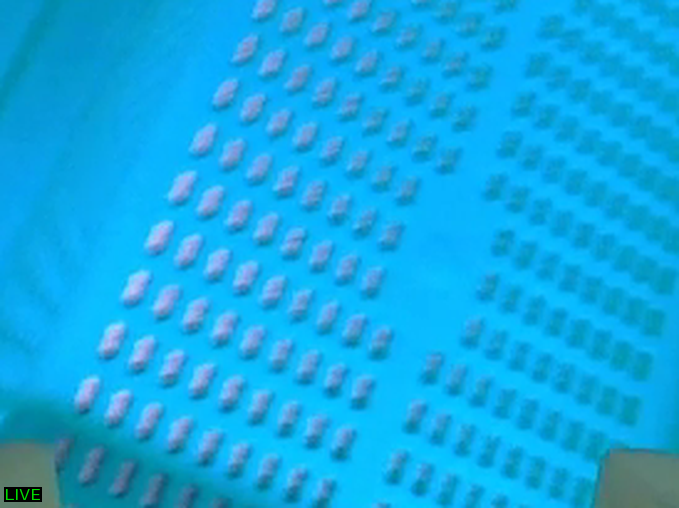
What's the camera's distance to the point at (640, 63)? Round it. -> ~33 cm
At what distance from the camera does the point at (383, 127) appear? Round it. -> ~29 cm
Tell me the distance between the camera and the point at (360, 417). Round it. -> ~28 cm
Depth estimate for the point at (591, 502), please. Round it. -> ~31 cm
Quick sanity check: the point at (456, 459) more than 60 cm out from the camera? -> No
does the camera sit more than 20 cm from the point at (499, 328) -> Yes
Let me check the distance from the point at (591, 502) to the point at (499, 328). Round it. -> ~6 cm
